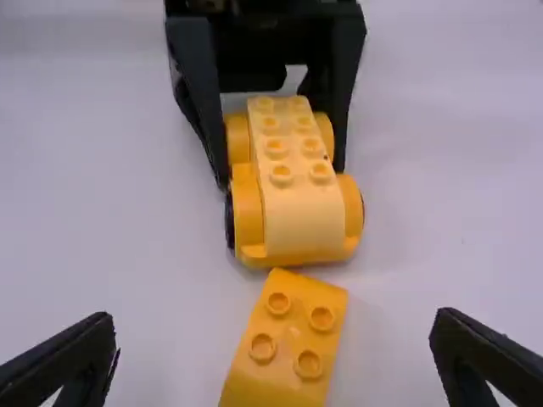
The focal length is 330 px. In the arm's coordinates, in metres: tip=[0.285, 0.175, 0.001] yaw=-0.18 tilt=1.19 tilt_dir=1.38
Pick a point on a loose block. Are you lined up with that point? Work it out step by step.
Loose block: at (285, 340)
Where the gripper would land, going straight down: (273, 358)
Error right in the picture ≈ 0.004 m
Error up in the picture ≈ 0.006 m
Picture right, in the arm's axes = (cos(yaw), sin(yaw)) = (cos(-0.18), sin(-0.18)) = (0.984, -0.179)
Picture up, in the arm's axes = (-sin(yaw), cos(yaw)) = (0.179, 0.984)
Move = error right * picture right + error up * picture up = 0.004 * (0.984, -0.179) + 0.006 * (0.179, 0.984) = (0.005, 0.005) m
Goal = tip + move = (0.285, 0.175) + (0.005, 0.005) = (0.290, 0.180) m
Length of the move = sqrt(0.005^2 + 0.005^2) = 0.007 m
Lined up (within 0.02 m)? 0.007 < 0.02, so yes
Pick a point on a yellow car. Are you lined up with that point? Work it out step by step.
Yellow car: at (302, 236)
Where the gripper would land, going straight down: (273, 358)
Error right in the picture ≈ 0.011 m
Error up in the picture ≈ 0.045 m
Picture right, in the arm's axes = (cos(yaw), sin(yaw)) = (cos(-0.18), sin(-0.18)) = (0.984, -0.179)
Picture up, in the arm's axes = (-sin(yaw), cos(yaw)) = (0.179, 0.984)
Move = error right * picture right + error up * picture up = 0.011 * (0.984, -0.179) + 0.045 * (0.179, 0.984) = (0.019, 0.042) m
Goal = tip + move = (0.285, 0.175) + (0.019, 0.042) = (0.304, 0.217) m
Length of the move = sqrt(0.019^2 + 0.042^2) = 0.046 m
Lined up (within 0.02 m)? 0.046 >= 0.02, so no
